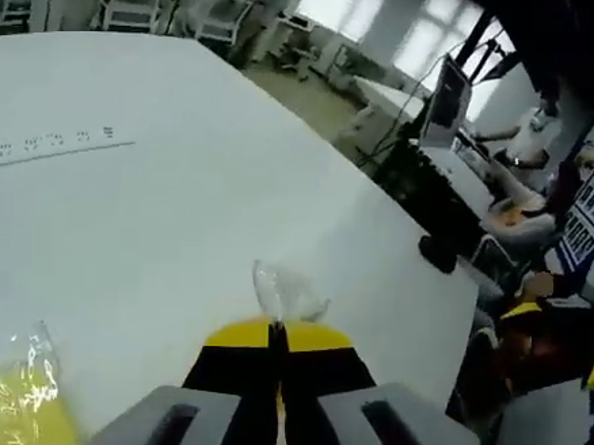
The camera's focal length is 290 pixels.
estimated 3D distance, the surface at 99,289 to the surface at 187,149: 27.0 cm.
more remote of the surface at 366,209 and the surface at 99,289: The surface at 366,209.
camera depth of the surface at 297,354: 7.9 cm.
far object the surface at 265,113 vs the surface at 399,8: The surface at 399,8.
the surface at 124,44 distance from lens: 59.7 cm.
